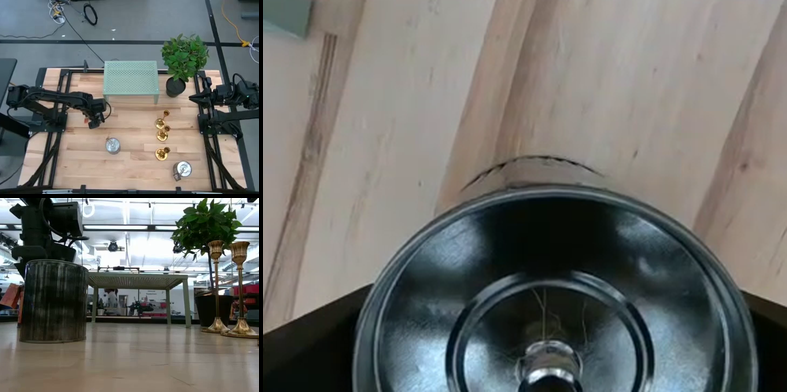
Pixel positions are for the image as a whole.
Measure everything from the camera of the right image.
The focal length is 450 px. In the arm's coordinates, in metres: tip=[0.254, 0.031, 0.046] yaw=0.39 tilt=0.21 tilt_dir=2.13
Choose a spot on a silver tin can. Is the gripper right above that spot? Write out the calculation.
Silver tin can: at (547, 350)
Spot straight below the gripper: (550, 307)
Offset right in the image ≈ -0.002 m
Offset up in the image ≈ -0.001 m
Image right, in the arm's axes = (cos(yaw), sin(yaw)) = (cos(0.39), sin(0.39)) = (0.925, 0.380)
Image up, in the arm's axes = (-sin(yaw), cos(yaw)) = (-0.380, 0.925)
Move = offset right × image right + offset up × image up = -0.002 × (0.925, 0.380) + (-0.001) × (-0.380, 0.925) = (-0.001, -0.002) m
Target = tip + move = (0.254, 0.031) + (-0.001, -0.002) = (0.253, 0.029) m
Length of the move = √((-0.001)² + (-0.002)²) = 0.002 m
Lined up (within 0.02 m)? 0.002 < 0.02, so yes
